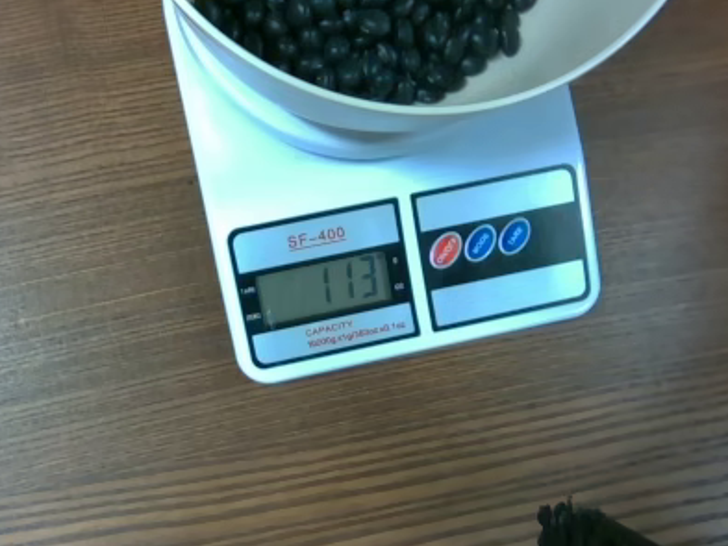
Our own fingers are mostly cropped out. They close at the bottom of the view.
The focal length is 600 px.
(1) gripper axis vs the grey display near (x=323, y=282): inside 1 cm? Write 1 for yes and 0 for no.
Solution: 0
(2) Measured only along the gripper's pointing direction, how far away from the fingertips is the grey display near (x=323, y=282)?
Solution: 147 mm from the fingertips.
